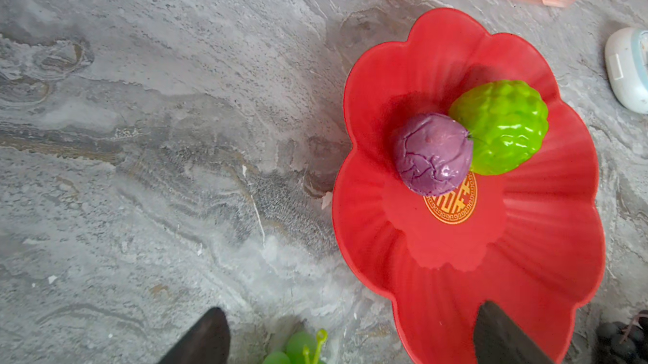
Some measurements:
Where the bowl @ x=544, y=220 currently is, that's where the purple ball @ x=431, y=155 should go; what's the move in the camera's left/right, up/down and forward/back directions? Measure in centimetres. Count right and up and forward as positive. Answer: (+12.0, -5.9, +7.0)
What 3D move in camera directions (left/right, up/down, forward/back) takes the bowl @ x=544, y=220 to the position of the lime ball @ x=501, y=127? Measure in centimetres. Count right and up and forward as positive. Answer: (-6.5, +7.7, -5.5)
